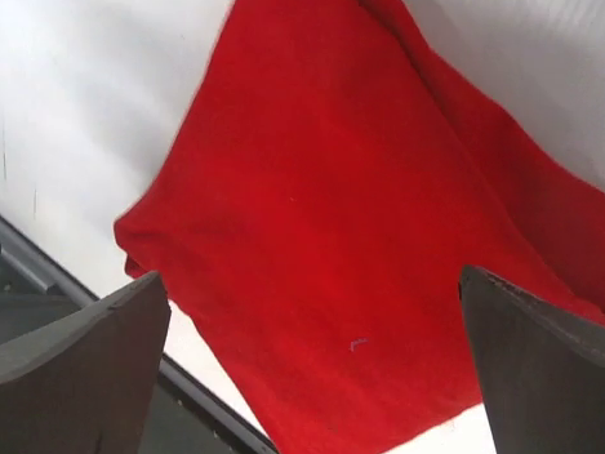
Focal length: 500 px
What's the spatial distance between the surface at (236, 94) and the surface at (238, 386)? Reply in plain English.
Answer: Best guess: 18.7 centimeters.
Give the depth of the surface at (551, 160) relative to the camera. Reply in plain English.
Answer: The depth is 18.6 centimeters.
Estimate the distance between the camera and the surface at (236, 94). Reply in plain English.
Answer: Maybe 24.4 centimeters.
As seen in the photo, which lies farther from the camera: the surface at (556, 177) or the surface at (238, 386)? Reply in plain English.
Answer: The surface at (238, 386) is the more distant one.
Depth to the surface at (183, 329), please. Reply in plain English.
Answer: I'd say 36.6 centimeters.
